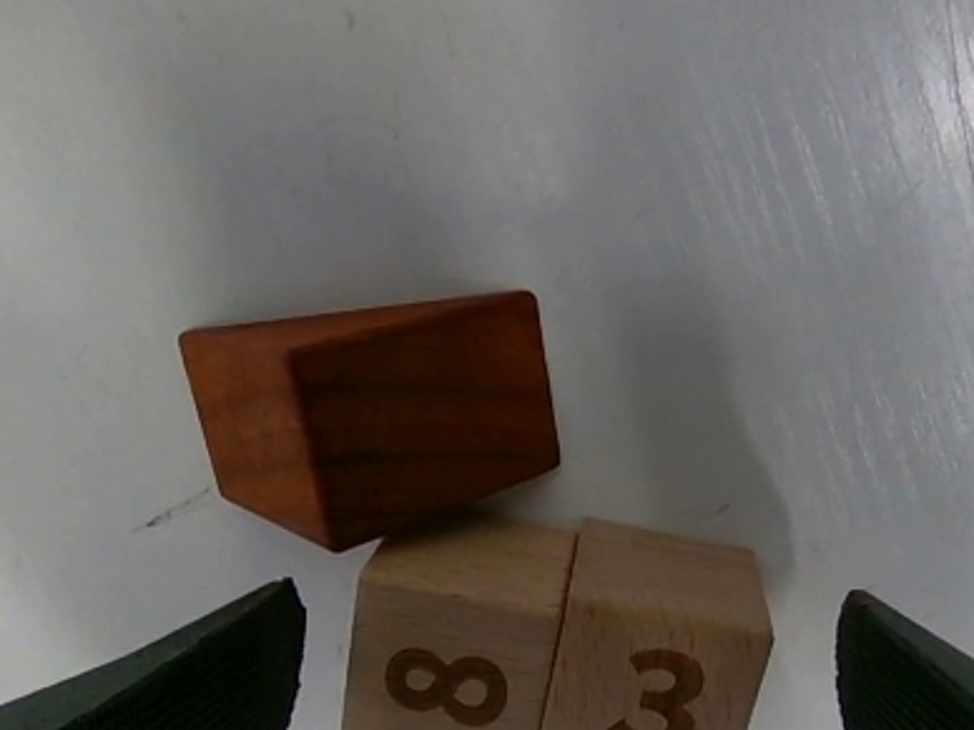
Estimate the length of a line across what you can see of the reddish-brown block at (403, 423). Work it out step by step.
Physical span ≈ 5.7 cm
Endpoints: (206, 447), (550, 406)
Span in the image = √((550 − 206)² + (447 − 406)²) = 346 px
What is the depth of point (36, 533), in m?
0.172
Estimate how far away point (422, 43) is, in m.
0.140
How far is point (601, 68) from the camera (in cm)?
14.0
